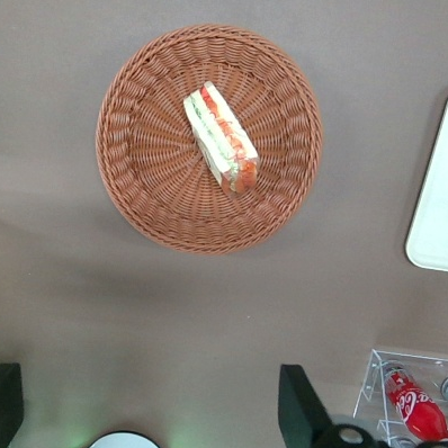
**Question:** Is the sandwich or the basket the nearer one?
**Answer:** The sandwich

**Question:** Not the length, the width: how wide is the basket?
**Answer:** 0.291 m

